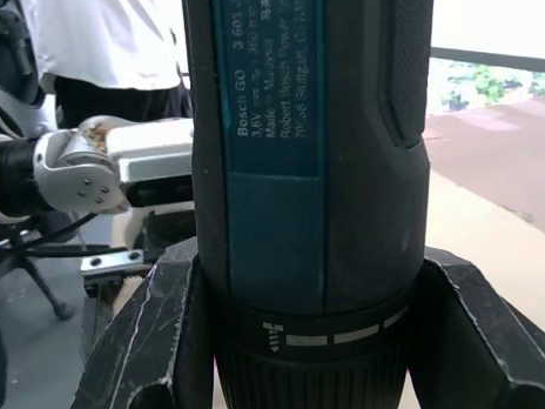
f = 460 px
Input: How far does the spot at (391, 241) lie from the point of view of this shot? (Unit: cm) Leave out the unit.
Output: 6.6
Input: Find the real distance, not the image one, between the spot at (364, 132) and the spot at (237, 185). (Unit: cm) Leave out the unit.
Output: 1.9
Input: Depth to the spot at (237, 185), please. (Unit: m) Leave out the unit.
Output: 0.064
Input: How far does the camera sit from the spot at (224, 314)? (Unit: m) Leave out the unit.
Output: 0.074
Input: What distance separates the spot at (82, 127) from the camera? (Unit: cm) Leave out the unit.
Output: 31.6
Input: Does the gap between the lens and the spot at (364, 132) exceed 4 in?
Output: No
